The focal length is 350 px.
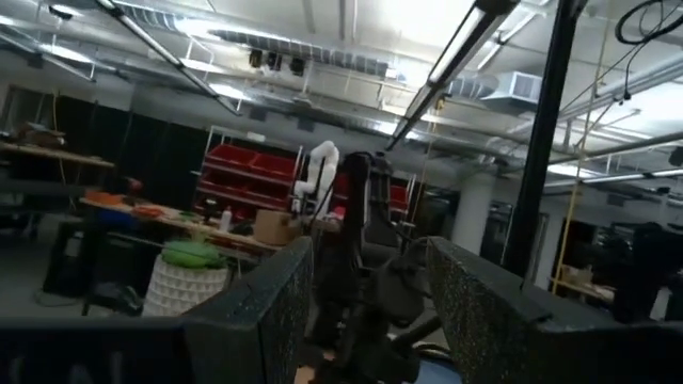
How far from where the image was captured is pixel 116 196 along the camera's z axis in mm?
3055

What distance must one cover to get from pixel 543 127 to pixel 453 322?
812mm

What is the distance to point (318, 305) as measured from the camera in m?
0.746

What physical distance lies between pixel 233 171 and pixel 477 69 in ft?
9.020

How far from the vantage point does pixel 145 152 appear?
3870 millimetres

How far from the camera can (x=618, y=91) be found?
293.2cm

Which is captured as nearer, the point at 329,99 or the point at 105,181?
the point at 105,181

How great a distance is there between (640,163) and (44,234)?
6.695 metres

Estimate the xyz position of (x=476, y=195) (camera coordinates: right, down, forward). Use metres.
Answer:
(1.871, 0.003, 4.876)

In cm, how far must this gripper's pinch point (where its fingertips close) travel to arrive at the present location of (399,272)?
33.0

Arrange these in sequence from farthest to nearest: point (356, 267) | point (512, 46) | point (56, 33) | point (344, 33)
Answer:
point (56, 33), point (344, 33), point (512, 46), point (356, 267)

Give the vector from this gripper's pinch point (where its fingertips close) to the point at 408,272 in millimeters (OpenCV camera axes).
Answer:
(69, 76, 315)

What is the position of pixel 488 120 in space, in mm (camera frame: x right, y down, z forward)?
(1793, -940, 4283)

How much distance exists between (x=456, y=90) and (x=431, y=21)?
2.485ft

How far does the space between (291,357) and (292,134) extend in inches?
189.73

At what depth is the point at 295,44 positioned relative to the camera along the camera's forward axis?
3563mm

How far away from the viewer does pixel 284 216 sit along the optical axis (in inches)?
105.00

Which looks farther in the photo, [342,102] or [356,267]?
[342,102]

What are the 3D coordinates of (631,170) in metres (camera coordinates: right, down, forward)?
(3.407, -0.301, 4.054)

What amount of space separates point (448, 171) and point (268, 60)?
2.865m

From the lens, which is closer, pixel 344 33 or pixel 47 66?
pixel 344 33

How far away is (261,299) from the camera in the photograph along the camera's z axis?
6.7 centimetres

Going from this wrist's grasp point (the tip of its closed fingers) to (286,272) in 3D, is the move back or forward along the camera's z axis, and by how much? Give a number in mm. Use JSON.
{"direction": "back", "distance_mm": 31}

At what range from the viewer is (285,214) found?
2674mm

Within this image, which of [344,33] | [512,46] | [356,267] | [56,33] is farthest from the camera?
[56,33]

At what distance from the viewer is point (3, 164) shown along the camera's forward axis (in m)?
2.957

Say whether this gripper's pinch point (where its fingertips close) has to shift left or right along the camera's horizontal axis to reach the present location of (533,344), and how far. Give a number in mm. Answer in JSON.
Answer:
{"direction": "right", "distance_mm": 22}
